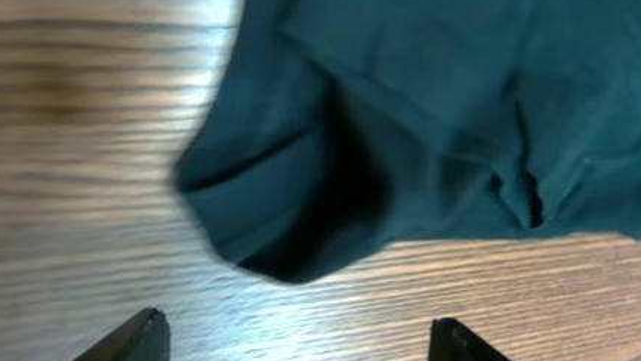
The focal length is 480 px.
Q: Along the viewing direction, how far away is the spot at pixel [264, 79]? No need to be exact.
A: Around 6 in
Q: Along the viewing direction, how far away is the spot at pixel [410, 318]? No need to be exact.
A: Around 8 in
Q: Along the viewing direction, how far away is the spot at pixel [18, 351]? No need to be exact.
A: Around 6 in
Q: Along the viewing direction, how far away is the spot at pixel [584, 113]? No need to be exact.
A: Around 8 in
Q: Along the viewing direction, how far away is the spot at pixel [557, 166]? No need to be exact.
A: Around 8 in
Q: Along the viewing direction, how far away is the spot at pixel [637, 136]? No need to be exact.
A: Around 8 in
